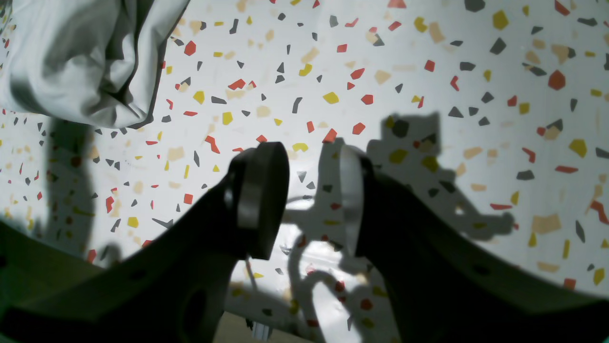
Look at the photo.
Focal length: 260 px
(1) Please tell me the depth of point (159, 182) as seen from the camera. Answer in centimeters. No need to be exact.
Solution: 26 centimeters.
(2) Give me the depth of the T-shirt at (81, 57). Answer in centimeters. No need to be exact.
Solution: 24 centimeters.
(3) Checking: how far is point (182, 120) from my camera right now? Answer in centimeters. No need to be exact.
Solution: 26 centimeters.
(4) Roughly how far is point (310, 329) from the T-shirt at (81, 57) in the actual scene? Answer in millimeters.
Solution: 318 millimeters.
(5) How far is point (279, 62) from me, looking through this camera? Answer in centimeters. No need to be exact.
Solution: 24 centimeters.
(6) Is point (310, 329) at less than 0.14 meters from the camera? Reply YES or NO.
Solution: NO.
